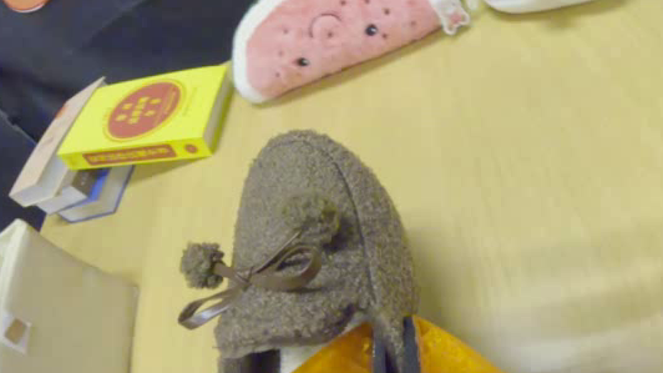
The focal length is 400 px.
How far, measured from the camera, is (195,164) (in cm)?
54.9

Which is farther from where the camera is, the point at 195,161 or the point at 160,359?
the point at 195,161

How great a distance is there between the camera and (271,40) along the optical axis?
454mm

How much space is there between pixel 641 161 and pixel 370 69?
0.353 meters

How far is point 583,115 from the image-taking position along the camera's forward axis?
0.292 metres

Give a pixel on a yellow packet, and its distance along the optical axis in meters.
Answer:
[147, 120], 0.542 meters

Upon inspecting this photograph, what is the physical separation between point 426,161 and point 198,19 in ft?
2.124

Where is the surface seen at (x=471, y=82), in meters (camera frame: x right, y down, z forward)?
(0.145, -0.124, 0.390)

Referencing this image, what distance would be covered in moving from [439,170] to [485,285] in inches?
4.99

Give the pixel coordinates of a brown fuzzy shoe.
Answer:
(315,237)

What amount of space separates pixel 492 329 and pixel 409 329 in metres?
0.134

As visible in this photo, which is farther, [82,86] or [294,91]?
[82,86]

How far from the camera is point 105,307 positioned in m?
0.376

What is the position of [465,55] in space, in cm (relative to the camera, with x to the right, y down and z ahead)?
(15.2, -17.4, 42.4)

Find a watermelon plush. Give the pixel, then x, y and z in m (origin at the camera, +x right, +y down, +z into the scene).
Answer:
[339,18], at (0.003, -0.220, 0.425)

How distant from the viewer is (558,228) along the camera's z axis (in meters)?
0.248

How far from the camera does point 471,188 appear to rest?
1.010 ft

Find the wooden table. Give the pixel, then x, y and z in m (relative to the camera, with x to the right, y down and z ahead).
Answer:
(662,213), at (0.223, 0.030, 0.207)

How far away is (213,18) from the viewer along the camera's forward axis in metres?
0.737

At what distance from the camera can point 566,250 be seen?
0.772ft
